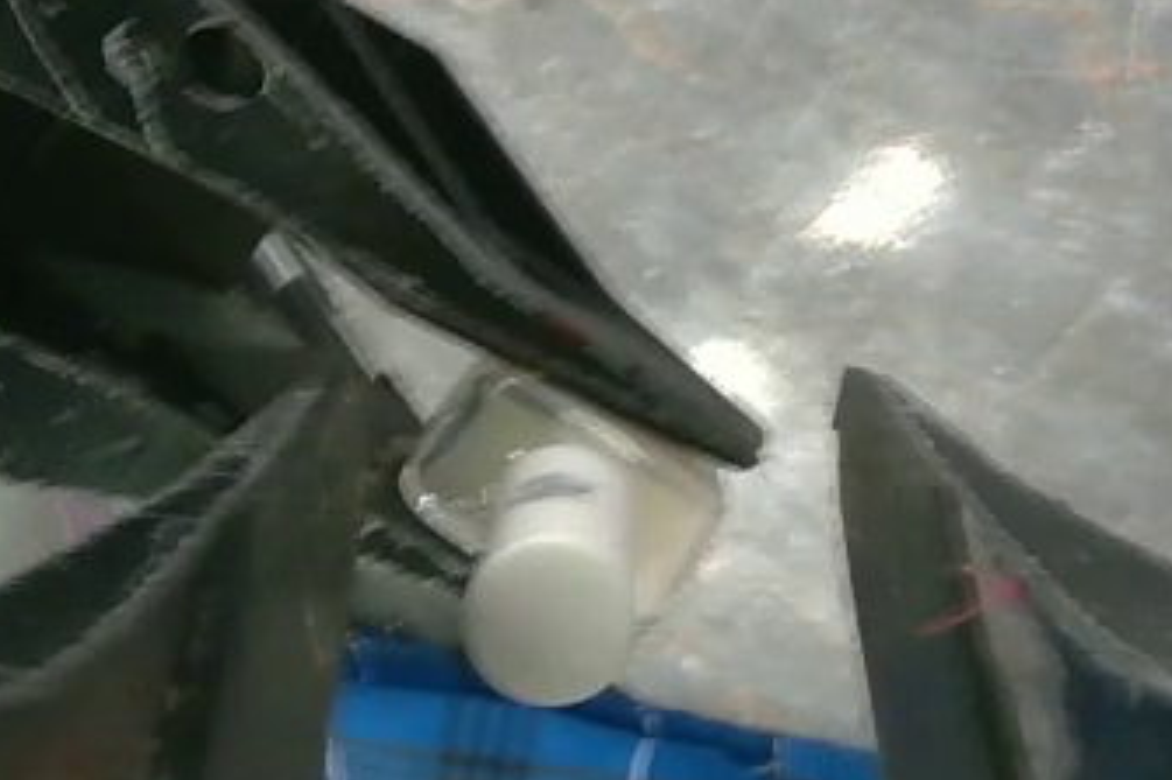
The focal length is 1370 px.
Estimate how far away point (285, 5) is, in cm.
17.1
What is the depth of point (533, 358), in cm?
15.8
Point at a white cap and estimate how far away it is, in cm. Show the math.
Pixel: (551, 624)
Opposite edges: (551, 449), (551, 704)
Size in pixels = 704 − 449 = 255 px
Real size ≈ 2.7 cm
Distance = focal length × real size / size in pixels = 1370 × 2.7 / 255 = 14.5 cm
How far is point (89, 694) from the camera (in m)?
0.071
